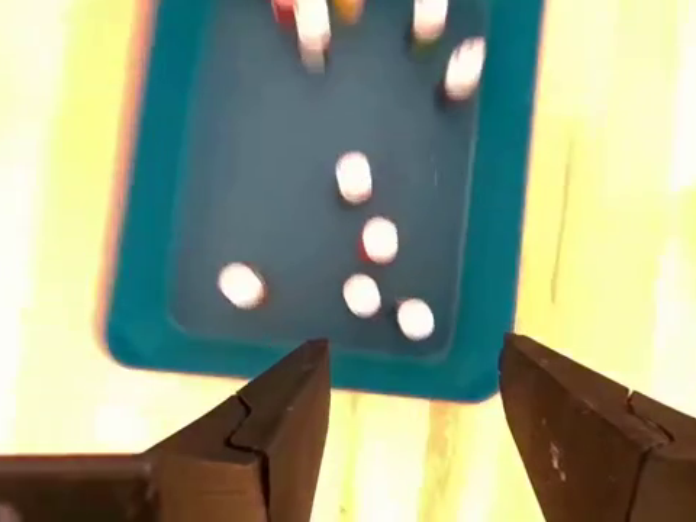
Prompt: I want the one farther from the camera, pixel 593,403 or pixel 657,248.
Response: pixel 657,248

Prompt: What's the depth to pixel 429,139 in cm? Just the number.
Response: 28

Prompt: Can you tell how far pixel 226,44 is from the camera in cm? Just the number.
Response: 27

Prompt: Pixel 545,93 is how far from the camera in cm? Just the number.
Response: 29

Prompt: Camera distance of pixel 50,73 in cm? Just the number.
Response: 27

Prompt: Tell me how far into the scene pixel 408,239 sits, measured from the camera. Report lengths in cm. Just the number.
Response: 28

Prompt: I'd like to know the distance between pixel 226,44 and pixel 593,403. Report lengths in cm. Just the number.
Response: 27

